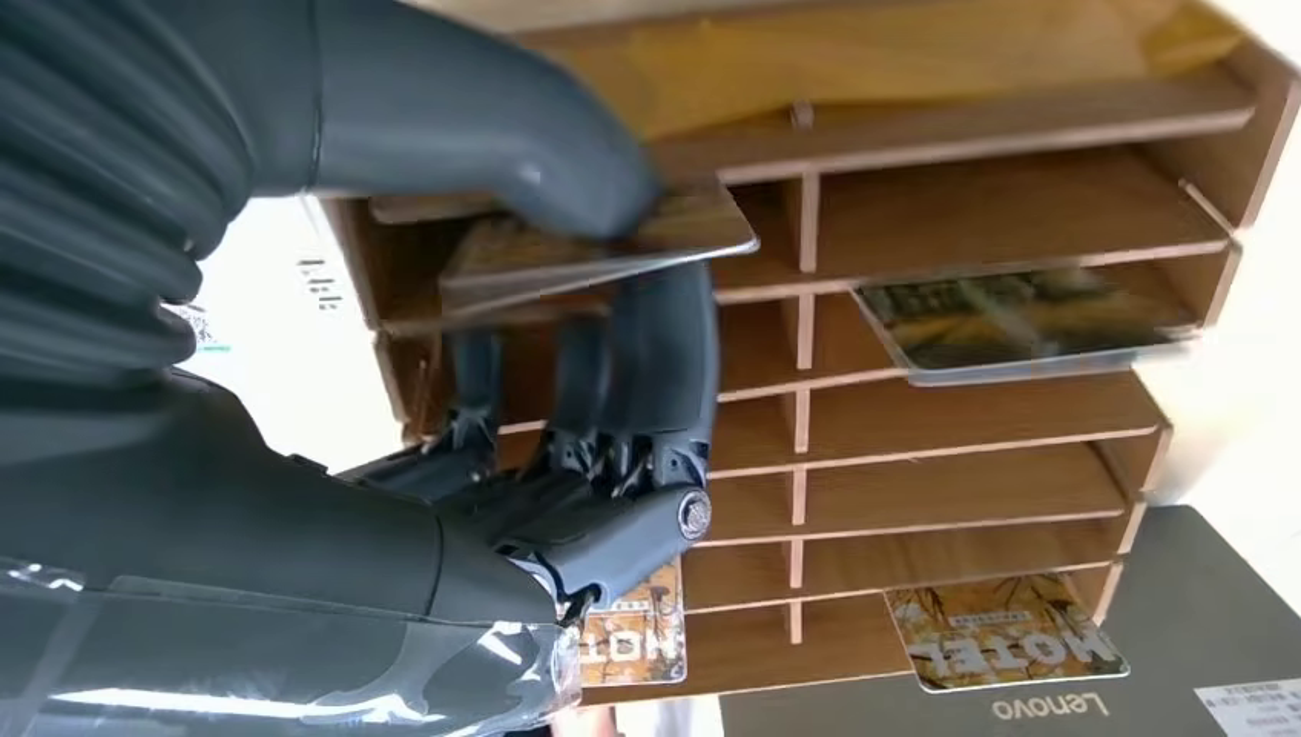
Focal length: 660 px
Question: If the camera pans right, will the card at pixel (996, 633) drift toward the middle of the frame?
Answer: yes

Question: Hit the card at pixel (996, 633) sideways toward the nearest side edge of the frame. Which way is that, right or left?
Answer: right

